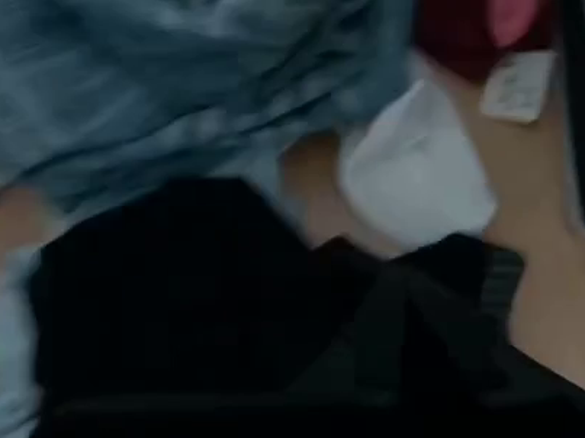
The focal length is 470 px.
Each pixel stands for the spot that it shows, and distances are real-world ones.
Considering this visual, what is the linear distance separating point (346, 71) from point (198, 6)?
0.275ft

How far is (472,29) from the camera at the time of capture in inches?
11.32

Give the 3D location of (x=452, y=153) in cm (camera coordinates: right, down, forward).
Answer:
(9.7, -4.0, 27.6)

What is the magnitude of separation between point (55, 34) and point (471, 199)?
8.90 inches

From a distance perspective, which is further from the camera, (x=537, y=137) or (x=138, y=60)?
(x=537, y=137)

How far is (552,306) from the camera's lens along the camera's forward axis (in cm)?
26.1

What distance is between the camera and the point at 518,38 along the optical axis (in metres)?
0.279

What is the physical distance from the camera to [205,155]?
0.916 feet

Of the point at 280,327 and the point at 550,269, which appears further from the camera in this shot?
the point at 550,269

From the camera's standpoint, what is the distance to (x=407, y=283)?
0.097 meters

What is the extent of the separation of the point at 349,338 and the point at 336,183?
0.737 ft

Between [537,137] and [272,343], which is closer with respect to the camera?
[272,343]

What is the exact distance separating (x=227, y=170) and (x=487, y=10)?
0.632 ft

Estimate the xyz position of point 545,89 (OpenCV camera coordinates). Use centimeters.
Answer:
(16.3, -8.4, 28.3)

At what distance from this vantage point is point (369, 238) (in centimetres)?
28.2

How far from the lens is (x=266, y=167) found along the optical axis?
0.950 feet

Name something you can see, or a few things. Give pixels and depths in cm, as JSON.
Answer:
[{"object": "ribbed hem", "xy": [488, 273], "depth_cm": 23.6}, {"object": "black garment", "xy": [180, 299], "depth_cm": 23.3}]

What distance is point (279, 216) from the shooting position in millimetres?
252
